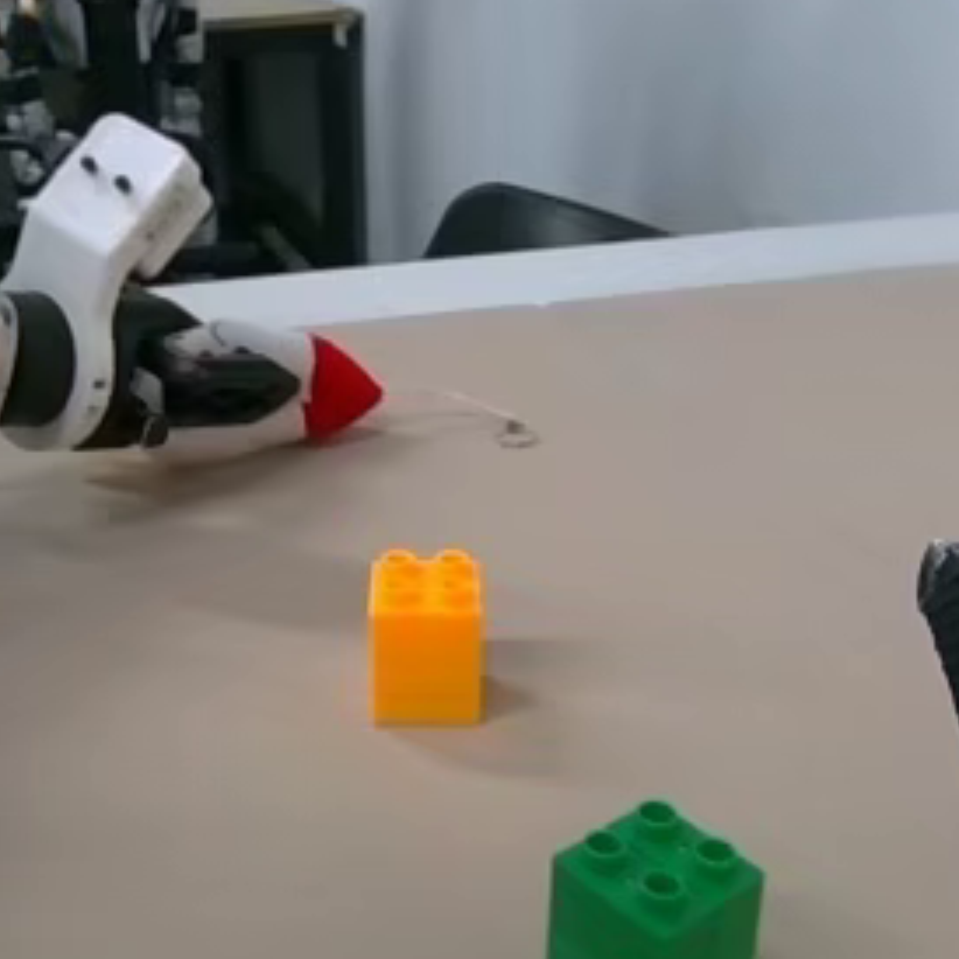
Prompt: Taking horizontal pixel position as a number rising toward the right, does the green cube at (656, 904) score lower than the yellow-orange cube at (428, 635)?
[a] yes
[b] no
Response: [b] no

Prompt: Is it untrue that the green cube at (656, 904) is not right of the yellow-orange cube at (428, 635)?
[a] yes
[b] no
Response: [a] yes

